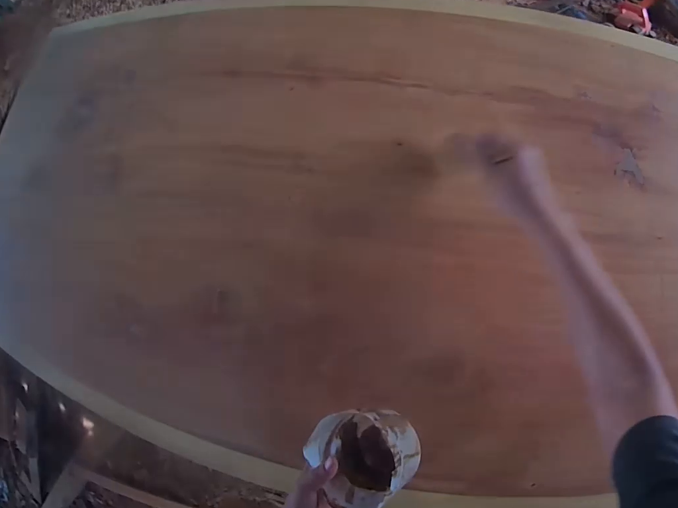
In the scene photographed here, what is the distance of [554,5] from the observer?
1.293m

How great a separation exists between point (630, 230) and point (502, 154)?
282 millimetres

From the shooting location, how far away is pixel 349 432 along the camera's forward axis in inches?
20.23

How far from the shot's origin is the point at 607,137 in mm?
525

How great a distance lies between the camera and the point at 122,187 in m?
0.682

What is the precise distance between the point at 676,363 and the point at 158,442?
2.674ft

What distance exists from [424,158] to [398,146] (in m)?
0.047

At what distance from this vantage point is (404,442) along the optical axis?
16.96 inches

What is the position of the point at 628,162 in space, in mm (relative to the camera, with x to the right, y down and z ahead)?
(450, -140, 512)

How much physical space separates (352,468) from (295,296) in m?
0.247

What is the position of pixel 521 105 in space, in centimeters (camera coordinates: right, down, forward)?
(28.4, -23.7, 56.9)

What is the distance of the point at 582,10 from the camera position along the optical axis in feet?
4.188

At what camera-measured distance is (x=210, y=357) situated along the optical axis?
574mm

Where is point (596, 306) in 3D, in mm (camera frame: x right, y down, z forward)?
(245, 56, 336)

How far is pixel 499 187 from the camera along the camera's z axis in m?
0.417

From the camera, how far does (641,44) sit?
19.82 inches
